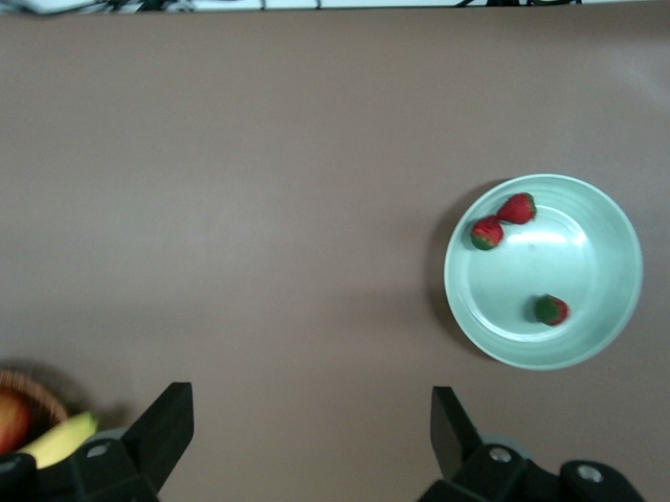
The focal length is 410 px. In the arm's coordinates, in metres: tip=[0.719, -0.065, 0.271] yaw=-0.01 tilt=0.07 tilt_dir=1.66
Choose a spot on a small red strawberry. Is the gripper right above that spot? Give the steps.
Small red strawberry: at (519, 209)
Where the gripper would land: (331, 307)
Error right in the picture ≈ 0.190 m
Error up in the picture ≈ 0.099 m
Picture right, in the arm's axes = (cos(yaw), sin(yaw)) = (cos(-0.01), sin(-0.01)) = (1.000, -0.010)
Picture up, in the arm's axes = (-sin(yaw), cos(yaw)) = (0.010, 1.000)
Move = error right × picture right + error up × picture up = 0.190 × (1.000, -0.010) + 0.099 × (0.010, 1.000) = (0.191, 0.097) m
Target = tip + move = (0.719, -0.065) + (0.191, 0.097) = (0.910, 0.032) m
Distance to move = √(0.191² + 0.097²) = 0.214 m
Lined up (within 0.02 m)? 0.214 ≥ 0.02, so no
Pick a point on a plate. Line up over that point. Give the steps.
Plate: at (578, 253)
Where the gripper would land: (331, 307)
Error right in the picture ≈ 0.263 m
Error up in the picture ≈ 0.054 m
Picture right, in the arm's axes = (cos(yaw), sin(yaw)) = (cos(-0.01), sin(-0.01)) = (1.000, -0.010)
Picture up, in the arm's axes = (-sin(yaw), cos(yaw)) = (0.010, 1.000)
Move = error right × picture right + error up × picture up = 0.263 × (1.000, -0.010) + 0.054 × (0.010, 1.000) = (0.264, 0.051) m
Target = tip + move = (0.719, -0.065) + (0.264, 0.051) = (0.983, -0.014) m
Distance to move = √(0.264² + 0.051²) = 0.269 m
Already lined up (within 0.02 m)? 0.269 ≥ 0.02, so no
